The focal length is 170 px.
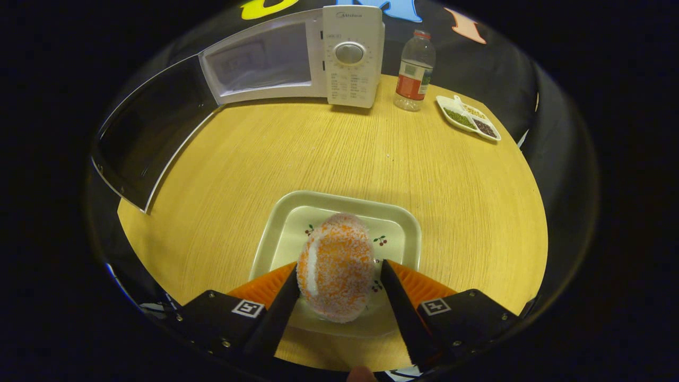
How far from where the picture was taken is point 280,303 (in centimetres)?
8.1

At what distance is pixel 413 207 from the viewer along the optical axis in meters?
0.186

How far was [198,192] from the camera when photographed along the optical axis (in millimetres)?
206

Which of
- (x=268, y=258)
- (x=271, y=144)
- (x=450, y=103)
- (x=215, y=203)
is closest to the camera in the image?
(x=268, y=258)

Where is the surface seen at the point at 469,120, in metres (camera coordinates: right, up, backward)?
(0.289, 0.189, -0.263)

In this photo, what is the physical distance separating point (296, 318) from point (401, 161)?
0.250 m

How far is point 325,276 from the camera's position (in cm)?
10.6

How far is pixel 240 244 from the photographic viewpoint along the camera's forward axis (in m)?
0.167

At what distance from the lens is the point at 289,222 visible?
18.1 centimetres

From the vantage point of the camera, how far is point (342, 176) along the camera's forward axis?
8.29 inches

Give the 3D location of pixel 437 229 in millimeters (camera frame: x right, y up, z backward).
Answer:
(111, -46, -169)

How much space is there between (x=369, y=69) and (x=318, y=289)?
0.307m

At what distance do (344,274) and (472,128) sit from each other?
37.8 cm

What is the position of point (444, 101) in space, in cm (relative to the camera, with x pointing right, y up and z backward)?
(26.0, 26.7, -30.3)

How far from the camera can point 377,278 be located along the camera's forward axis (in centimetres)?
14.4

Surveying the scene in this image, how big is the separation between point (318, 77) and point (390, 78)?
30.4cm

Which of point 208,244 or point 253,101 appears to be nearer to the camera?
point 208,244

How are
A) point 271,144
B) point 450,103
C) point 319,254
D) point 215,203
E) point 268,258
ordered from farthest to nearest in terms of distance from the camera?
point 450,103, point 271,144, point 215,203, point 268,258, point 319,254

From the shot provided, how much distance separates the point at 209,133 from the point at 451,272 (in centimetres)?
52.0

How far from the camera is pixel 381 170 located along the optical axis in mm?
214

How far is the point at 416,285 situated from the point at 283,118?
1.129 feet

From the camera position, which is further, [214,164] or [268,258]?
[214,164]
